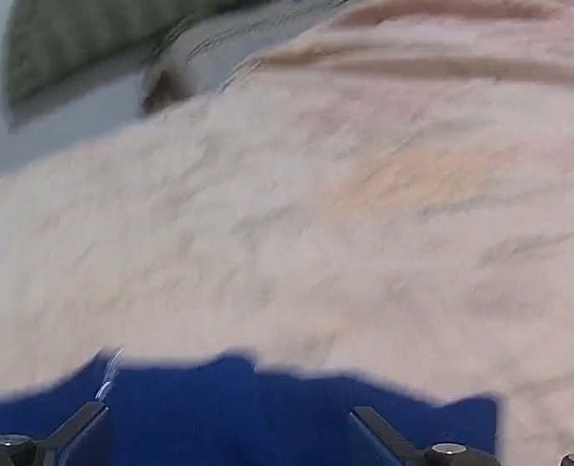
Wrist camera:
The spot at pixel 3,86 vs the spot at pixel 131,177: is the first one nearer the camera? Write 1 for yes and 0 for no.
0
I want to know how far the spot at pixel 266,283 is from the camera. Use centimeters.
It's roughly 30.7 centimetres from the lens.
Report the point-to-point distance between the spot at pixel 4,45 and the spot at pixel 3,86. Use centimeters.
About 9.6 centimetres, straight-line.
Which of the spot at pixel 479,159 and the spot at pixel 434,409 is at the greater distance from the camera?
The spot at pixel 479,159, I'd say.
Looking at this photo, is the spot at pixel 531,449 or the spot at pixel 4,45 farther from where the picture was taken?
My answer is the spot at pixel 4,45.
